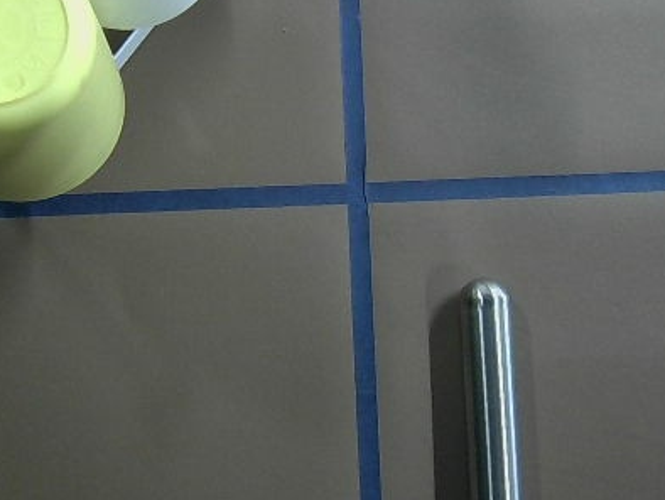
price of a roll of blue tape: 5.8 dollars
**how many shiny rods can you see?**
just one

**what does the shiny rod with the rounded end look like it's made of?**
metal, maybe steel

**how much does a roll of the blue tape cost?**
a roll of the blue tape costs 5.8 dollars.

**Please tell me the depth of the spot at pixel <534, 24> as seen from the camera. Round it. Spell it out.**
thirty-seven centimetres

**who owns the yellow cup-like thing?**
can't tell from a photo

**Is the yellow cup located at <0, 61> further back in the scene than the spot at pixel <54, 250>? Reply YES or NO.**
NO

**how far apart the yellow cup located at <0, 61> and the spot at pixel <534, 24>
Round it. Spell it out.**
twenty-six centimetres

